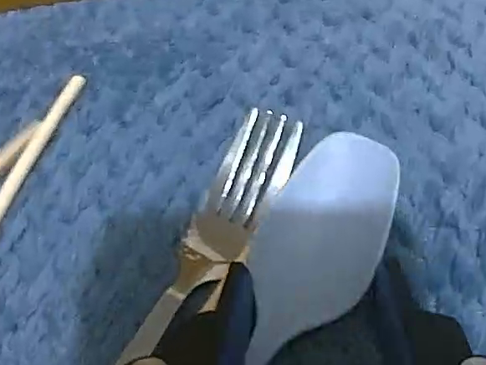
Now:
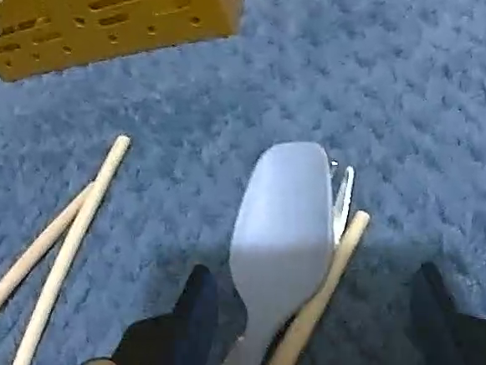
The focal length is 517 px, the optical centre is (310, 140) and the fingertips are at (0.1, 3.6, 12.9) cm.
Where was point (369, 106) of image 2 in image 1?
[329, 66]
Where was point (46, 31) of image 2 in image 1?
out of view
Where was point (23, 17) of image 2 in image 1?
out of view
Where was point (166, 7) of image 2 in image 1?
out of view
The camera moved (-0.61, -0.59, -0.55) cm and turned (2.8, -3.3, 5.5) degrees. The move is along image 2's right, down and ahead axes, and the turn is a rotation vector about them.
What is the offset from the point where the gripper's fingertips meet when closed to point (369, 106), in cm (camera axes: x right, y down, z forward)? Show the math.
Same point in image 1: (329, 66)
Lens distortion: small
With the camera's turn undone = (329, 66) rotated by (-2.8, 3.3, -5.5) degrees = (353, 88)
Disparity in y = 88 − 106 = -18 px
Pixels from centre = 88 − 140 = -52 px
Depth = (focal length × move down − pixels from centre × move ahead) / disparity = (517 × (-0.59) − (-52) × (-0.55)) / (-18) = (-305.03 − 28.6) / (-18) = -333.63 / (-18) = 18.5 cm
Right of the camera = (x − centre x) × depth / focal length = (369 − 310) × 18.5 / 517 = 2.1 cm
Down from the camera = (y − centre y) × depth / focal length = (106 − 140) × 18.5 / 517 = -1.2 cm
From the fingertips = (right, down, depth) − fingertips = (2.1, -1.2, 18.5) − (0.1, 3.6, 12.9) = (2.0, -4.8, 5.6) cm
Would closing now pinch that exact spot? no
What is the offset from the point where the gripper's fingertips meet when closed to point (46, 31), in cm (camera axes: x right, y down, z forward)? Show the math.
Same point in image 1: out of view, so can't triangulate
Depth ≈ 23.2 cm
Right of the camera ≈ -13.3 cm
Down from the camera ≈ -5.5 cm
From the fingertips = (right, down, depth) − fingertips = (-13.3, -5.5, 23.2) − (0.1, 3.6, 12.9) = (-13.4, -9.1, 10.3) cm
Would closing now pinch that exact spot? no
